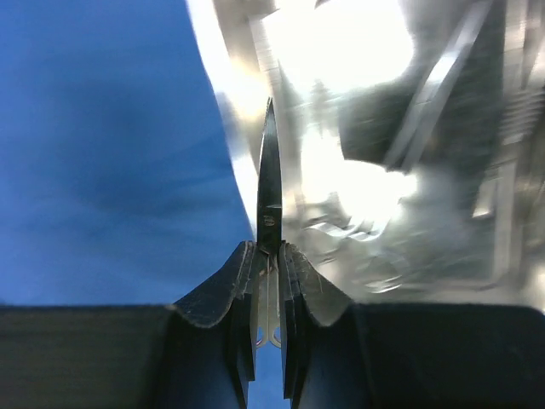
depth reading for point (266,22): 174 mm
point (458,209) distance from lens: 180 mm
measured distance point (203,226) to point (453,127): 177 mm
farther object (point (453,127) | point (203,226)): Point (203,226)
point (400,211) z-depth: 193 mm
